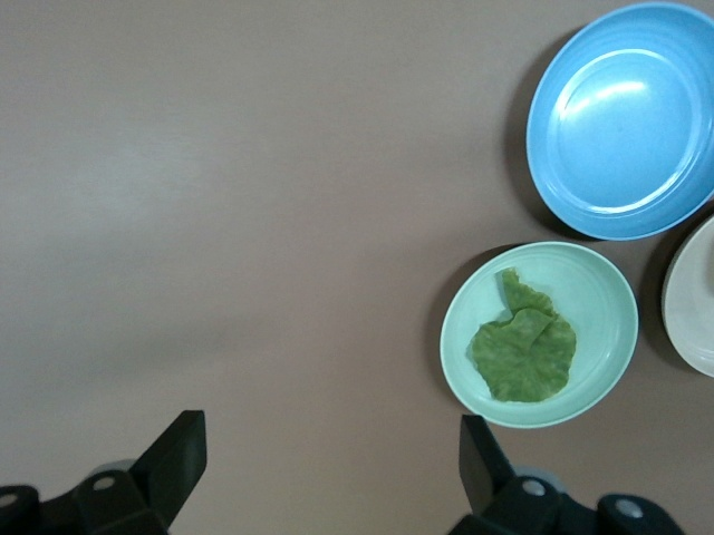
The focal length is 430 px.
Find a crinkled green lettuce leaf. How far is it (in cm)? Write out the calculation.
Location: (521, 356)
Edge pixels: (502, 400), (548, 296)
Apparent size = √((548 - 502)² + (400 - 296)²) = 114 px
Physical size ≈ 12.2 cm
Depth = focal length × physical size / apparent size = 430 × 12.2 / 114 = 46.0 cm
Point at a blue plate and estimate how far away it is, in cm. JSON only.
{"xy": [620, 139], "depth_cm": 40.6}
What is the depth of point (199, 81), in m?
0.385
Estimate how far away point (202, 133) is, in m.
0.396
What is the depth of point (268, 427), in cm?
47.5
